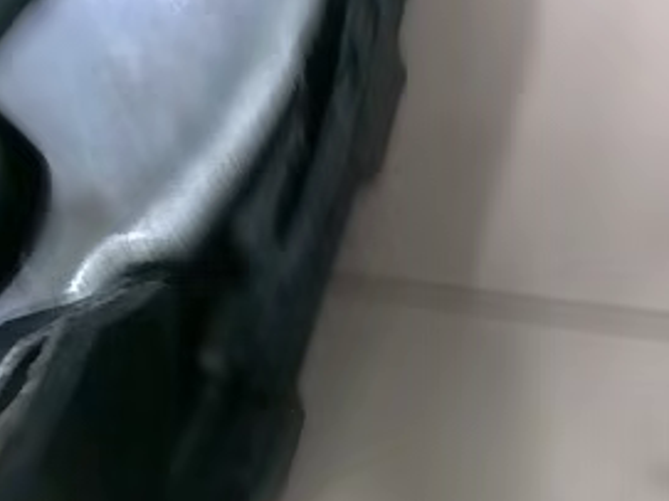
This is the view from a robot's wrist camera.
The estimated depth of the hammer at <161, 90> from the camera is 10 centimeters.
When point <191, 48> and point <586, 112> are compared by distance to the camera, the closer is point <191, 48>.
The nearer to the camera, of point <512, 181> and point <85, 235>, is point <85, 235>.
